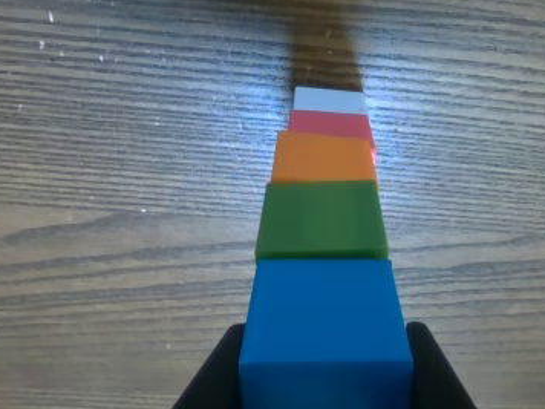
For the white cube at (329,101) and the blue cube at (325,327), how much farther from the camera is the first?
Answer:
About 10 centimeters further away.
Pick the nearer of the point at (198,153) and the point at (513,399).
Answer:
The point at (198,153) is the nearer one.
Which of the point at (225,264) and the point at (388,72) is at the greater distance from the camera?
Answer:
The point at (225,264), by depth.
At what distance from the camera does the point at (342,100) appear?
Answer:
Roughly 18 centimeters from the viewpoint.
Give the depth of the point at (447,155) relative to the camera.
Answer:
It's 19 centimeters away.
